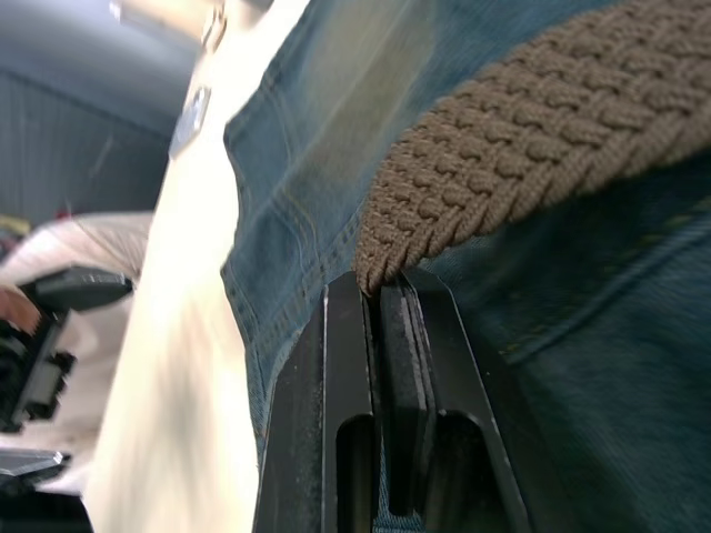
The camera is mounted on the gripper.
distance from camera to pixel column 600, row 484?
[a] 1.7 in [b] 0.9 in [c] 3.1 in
[c] 3.1 in
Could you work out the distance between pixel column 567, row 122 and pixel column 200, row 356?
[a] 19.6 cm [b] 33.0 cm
[b] 33.0 cm
